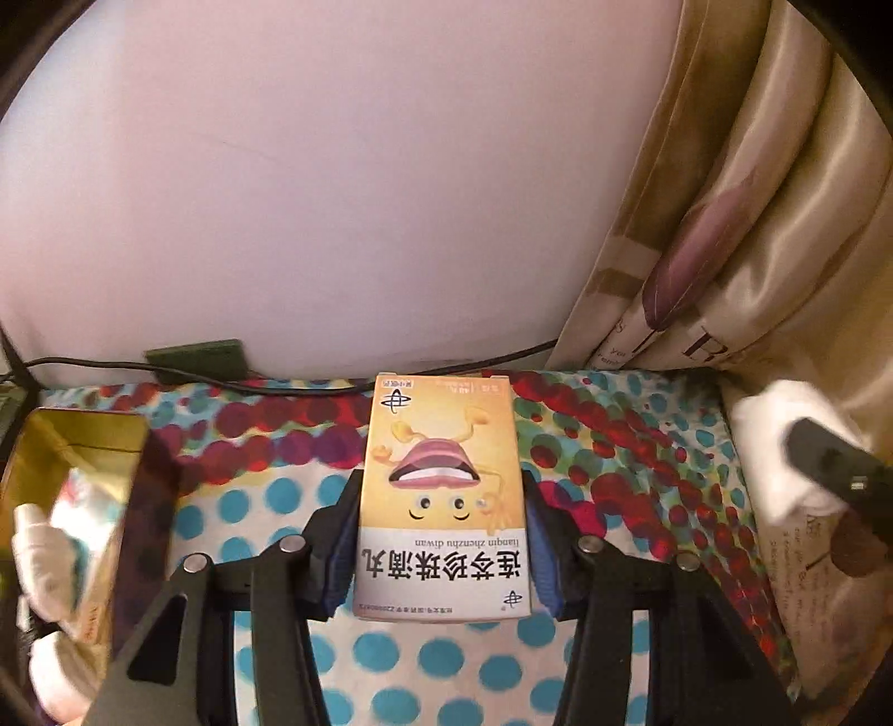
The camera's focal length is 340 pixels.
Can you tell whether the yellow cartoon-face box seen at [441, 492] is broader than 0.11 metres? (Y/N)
N
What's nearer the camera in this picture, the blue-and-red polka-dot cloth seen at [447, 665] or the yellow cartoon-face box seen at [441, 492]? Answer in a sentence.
The yellow cartoon-face box is closer to the camera.
